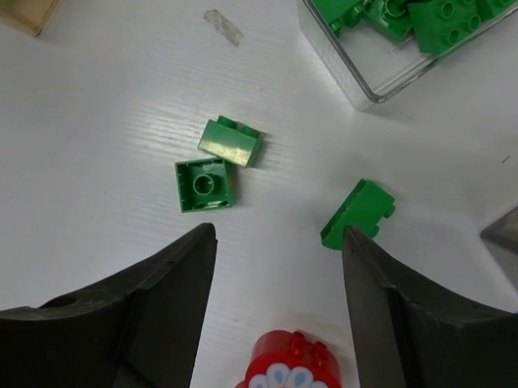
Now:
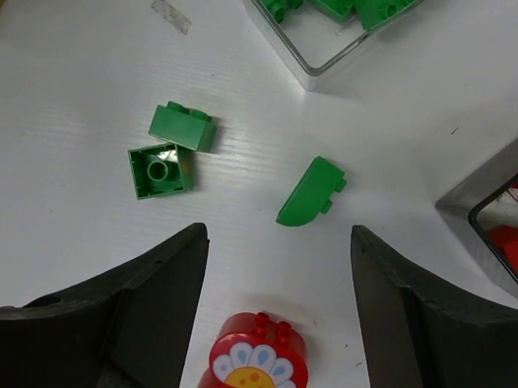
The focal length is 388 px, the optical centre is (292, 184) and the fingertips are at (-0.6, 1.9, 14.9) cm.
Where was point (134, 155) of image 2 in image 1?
[181, 167]
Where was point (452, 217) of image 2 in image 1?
[499, 248]
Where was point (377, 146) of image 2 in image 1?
[426, 171]
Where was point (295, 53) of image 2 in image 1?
[357, 75]
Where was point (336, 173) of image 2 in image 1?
[385, 198]
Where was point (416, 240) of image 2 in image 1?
[457, 268]
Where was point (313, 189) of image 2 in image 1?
[360, 213]
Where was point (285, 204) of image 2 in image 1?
[328, 225]
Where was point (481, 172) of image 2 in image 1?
out of view
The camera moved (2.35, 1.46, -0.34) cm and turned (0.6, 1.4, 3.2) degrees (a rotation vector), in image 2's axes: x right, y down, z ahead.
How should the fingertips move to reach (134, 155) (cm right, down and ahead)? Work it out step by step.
Match in image 1: (181, 167)
Lens distortion: small
With the camera's turn undone = (181, 167) rotated by (-0.6, -1.4, -3.2) degrees = (170, 177)
Parallax in x = 170 - 134 = 36 px
Pixels from centre = 170 - 292 = -122 px
Depth = (focal length * move right - pixels from centre * move ahead) / parallax = (388 * 2.35 - (-122) * (-0.34)) / 36 = (911.8 - 41.48) / 36 = 870.32 / 36 = 24.2 cm
Right of the camera = (x - centre x) * depth / focal length = (134 - 292) * 24.2 / 388 = -9.9 cm
Down from the camera = (y - centre y) * depth / focal length = (155 - 184) * 24.2 / 388 = -1.8 cm
From the fingertips = (right, down, depth) - fingertips = (-9.9, -1.8, 24.2) - (-0.6, 1.9, 14.9) = (-9.3, -3.7, 9.3) cm
Between the fingers? no
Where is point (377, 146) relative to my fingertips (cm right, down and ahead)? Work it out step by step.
Match in image 1: (426, 171)
Lens distortion: small
With the camera's turn undone = (426, 171) rotated by (-0.6, -1.4, -3.2) degrees = (415, 168)
Parallax in x = 415 - 377 = 38 px
Pixels from centre = 415 - 292 = 123 px
Depth = (focal length * move right - pixels from centre * move ahead) / parallax = (388 * 2.35 - 123 * (-0.34)) / 38 = (911.8 - (-41.82)) / 38 = 953.62 / 38 = 25.1 cm
Right of the camera = (x - centre x) * depth / focal length = (377 - 292) * 25.1 / 388 = 5.5 cm
Down from the camera = (y - centre y) * depth / focal length = (146 - 184) * 25.1 / 388 = -2.5 cm
From the fingertips = (right, down, depth) - fingertips = (5.5, -2.5, 25.1) - (-0.6, 1.9, 14.9) = (6.1, -4.4, 10.2) cm
Between the fingers? no
